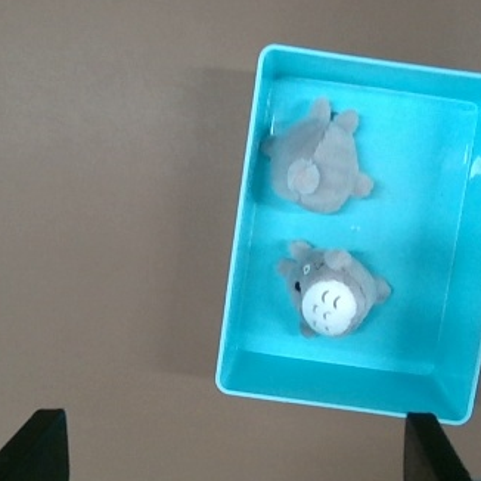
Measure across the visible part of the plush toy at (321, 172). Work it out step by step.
Real size ~ 9.8 cm
Endpoints: (305, 117), (333, 211)
Apparent size = sqrt((333 - 305)**2 + (211 - 117)**2) = 98 px
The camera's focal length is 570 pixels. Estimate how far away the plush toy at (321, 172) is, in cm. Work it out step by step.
Distance = focal length * real size / apparent size = 570 * 9.8 / 98 = 57.0 cm
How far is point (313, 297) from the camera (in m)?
0.56
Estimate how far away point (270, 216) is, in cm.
61.8
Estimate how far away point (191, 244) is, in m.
0.62
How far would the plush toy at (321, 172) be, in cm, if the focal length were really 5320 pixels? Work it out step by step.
Distance = focal length * real size / apparent size = 5320 * 9.8 / 98 = 532.0 cm
